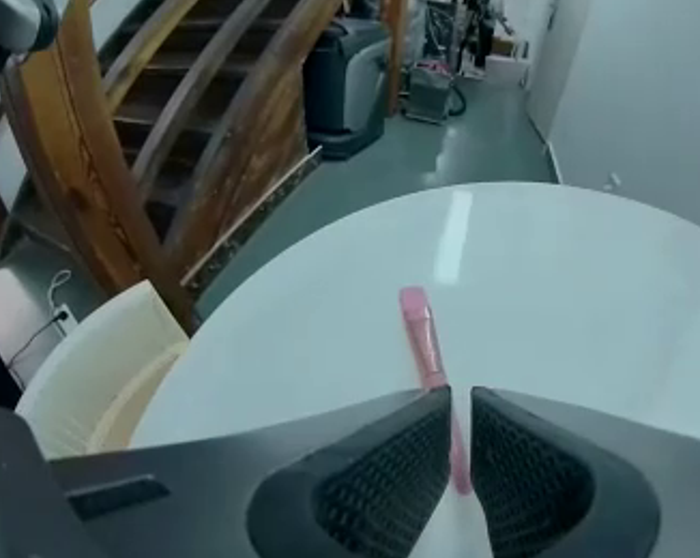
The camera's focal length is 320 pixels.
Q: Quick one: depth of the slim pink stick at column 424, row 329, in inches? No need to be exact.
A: 7 in
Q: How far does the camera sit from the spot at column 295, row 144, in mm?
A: 1544 mm
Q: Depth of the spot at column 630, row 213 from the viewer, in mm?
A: 230 mm
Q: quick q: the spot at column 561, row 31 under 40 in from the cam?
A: no
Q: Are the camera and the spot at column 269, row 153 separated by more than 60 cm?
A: yes
